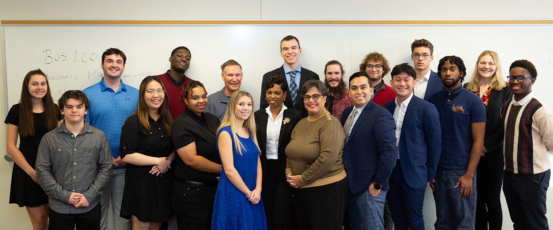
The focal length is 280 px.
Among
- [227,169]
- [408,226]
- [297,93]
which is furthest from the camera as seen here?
[297,93]

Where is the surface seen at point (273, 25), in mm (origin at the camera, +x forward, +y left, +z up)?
(3537, 32, 1125)

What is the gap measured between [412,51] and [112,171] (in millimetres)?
3418

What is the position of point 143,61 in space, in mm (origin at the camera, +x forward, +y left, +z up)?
(3461, 1628, 649)

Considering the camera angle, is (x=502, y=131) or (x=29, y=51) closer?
(x=502, y=131)

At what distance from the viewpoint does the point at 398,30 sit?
358 cm

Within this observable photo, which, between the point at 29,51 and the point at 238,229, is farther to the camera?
the point at 29,51

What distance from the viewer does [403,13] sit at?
3623mm

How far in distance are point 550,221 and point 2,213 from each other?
6.81m

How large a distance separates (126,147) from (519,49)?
15.1 feet

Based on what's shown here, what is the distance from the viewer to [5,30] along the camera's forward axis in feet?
10.9

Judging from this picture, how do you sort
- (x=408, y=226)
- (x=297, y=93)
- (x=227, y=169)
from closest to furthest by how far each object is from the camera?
(x=227, y=169) → (x=408, y=226) → (x=297, y=93)

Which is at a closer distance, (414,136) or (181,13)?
(414,136)

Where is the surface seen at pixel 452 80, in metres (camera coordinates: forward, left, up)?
(2.51, -1.56, 0.30)

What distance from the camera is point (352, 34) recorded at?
3559 mm

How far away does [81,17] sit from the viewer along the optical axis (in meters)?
3.46

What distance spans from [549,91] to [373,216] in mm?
3174

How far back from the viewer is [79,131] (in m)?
2.41

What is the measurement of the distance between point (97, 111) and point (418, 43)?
3.58 metres

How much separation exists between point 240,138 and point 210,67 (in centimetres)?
167

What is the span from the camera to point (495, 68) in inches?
119

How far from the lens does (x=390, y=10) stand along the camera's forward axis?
142 inches

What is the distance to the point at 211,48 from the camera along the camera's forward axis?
3510 mm
